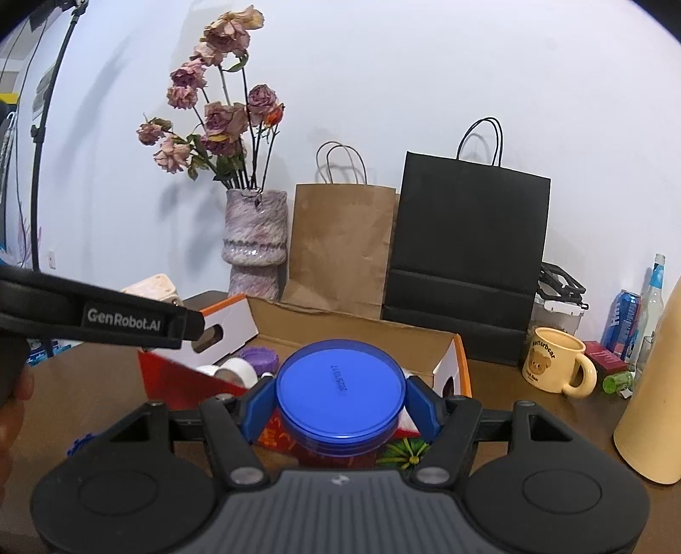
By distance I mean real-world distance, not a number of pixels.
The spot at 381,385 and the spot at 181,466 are 4 inches apart.
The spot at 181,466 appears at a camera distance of 2 inches.
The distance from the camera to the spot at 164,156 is 18 inches.
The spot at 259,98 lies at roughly 17 inches from the camera.
